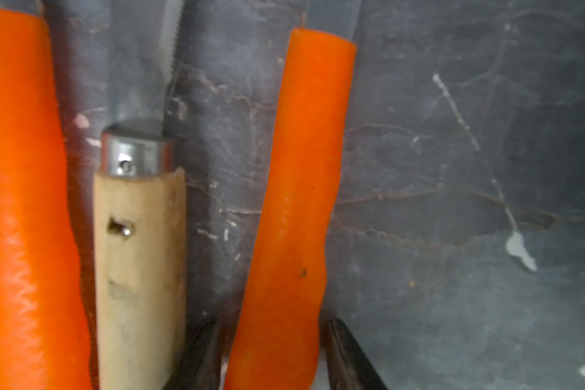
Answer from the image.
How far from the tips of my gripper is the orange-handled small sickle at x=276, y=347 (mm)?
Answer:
Around 18mm, I'd say.
